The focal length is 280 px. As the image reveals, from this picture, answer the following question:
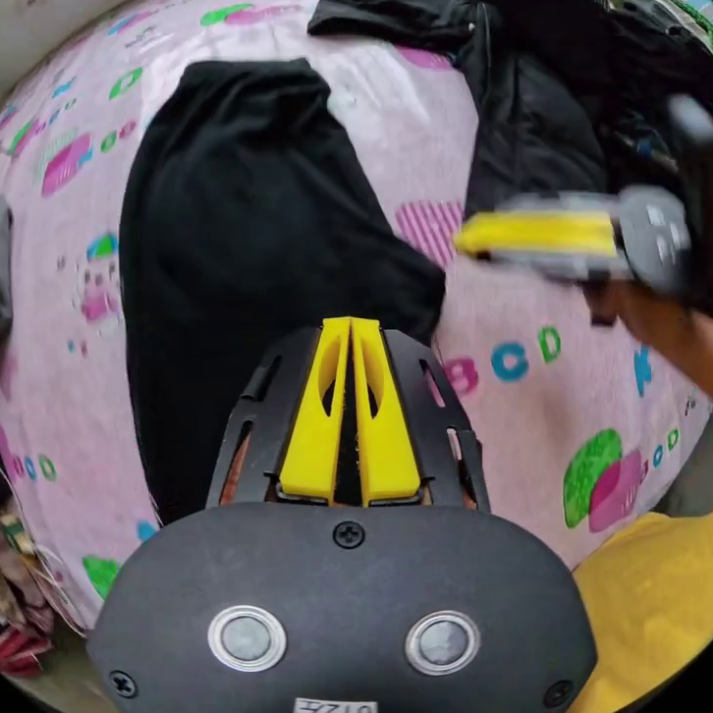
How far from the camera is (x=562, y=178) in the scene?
273 mm

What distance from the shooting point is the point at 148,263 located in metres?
0.247

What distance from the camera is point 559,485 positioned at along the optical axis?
306mm

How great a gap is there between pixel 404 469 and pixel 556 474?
1.241 feet

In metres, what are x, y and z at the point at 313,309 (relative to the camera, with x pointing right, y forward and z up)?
(-0.043, 0.274, 0.047)

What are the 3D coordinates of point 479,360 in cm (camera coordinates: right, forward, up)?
(14.3, 30.4, -0.7)

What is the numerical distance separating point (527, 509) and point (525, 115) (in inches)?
22.14

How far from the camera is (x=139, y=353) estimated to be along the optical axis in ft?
0.823

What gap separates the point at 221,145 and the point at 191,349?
0.828 feet

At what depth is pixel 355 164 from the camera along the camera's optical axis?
285 mm

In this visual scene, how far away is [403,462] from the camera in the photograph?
72 mm

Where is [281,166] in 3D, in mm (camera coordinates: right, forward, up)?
(-87, 267, 222)

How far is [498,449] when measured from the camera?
305 mm

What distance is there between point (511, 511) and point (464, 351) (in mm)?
228

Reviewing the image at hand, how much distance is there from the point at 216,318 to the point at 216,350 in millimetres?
33

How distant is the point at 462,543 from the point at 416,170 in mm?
383

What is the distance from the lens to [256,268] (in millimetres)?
266

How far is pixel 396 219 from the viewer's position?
0.990 ft
